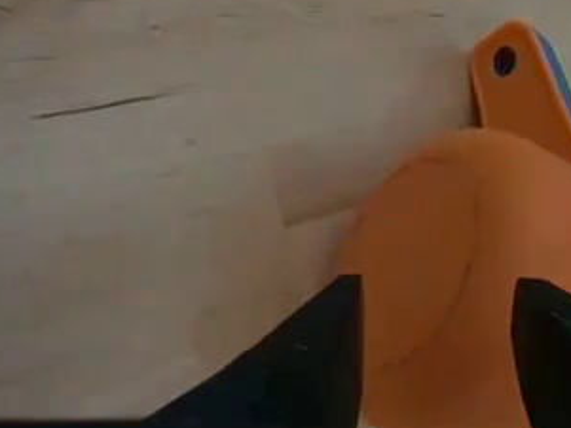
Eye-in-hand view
(1) If I'm looking through this camera, how far away is the spot at pixel (423, 224) (cm)? Just the number.
Solution: 12.4
(2) The spot at pixel (435, 294) — depth (cm)? Just the number.
Solution: 11.7
(3) Is the spot at pixel (25, 260) less than 7.3 cm from the camera?
Solution: No.
(4) what is distance of the spot at pixel (490, 332) to the camera
Report lengths in cm. Just the number.
Solution: 11.1
(5) Determine whether the spot at pixel (249, 226) is located at a distance greater than 10 cm from the camera.
Solution: Yes.
(6) From the camera, how far is the spot at pixel (391, 235) (cm)? Just the number.
Solution: 13.0
